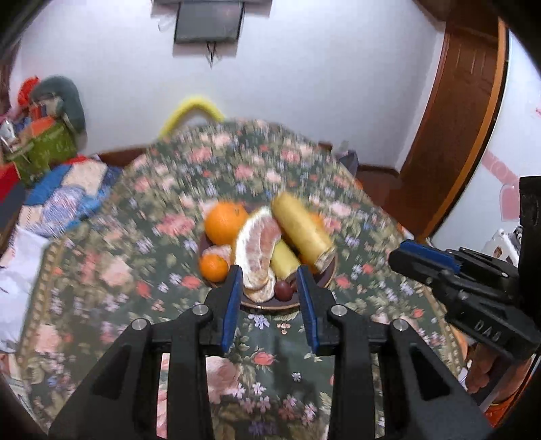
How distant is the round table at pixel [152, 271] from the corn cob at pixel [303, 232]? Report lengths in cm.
Around 19 centimetres.
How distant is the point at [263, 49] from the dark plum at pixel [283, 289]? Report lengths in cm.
Around 141 centimetres.
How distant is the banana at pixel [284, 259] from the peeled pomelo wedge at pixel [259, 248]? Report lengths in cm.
Around 3 centimetres.
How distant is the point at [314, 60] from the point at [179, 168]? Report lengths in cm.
Around 131 centimetres.
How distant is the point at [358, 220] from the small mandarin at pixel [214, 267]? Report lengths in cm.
Around 29 centimetres.
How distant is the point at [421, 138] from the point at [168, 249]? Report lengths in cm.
Around 233 centimetres.
